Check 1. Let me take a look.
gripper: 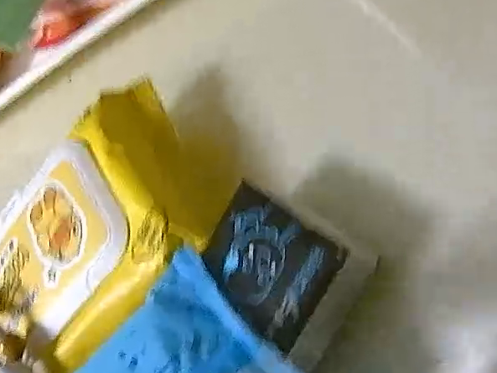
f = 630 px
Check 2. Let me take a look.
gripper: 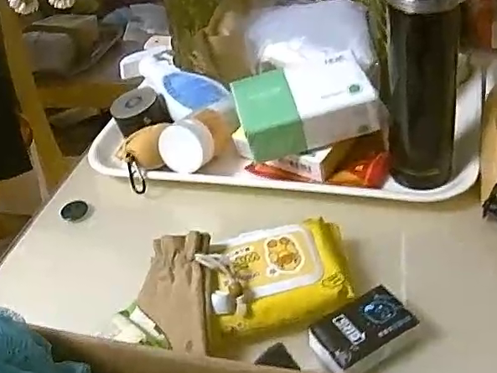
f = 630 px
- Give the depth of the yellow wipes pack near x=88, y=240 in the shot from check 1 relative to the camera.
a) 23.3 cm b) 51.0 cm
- a) 23.3 cm
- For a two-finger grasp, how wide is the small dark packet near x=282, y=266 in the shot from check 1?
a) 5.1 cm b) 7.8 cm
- a) 5.1 cm
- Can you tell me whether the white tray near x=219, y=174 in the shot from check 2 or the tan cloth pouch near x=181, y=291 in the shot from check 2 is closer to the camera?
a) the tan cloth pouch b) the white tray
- a) the tan cloth pouch
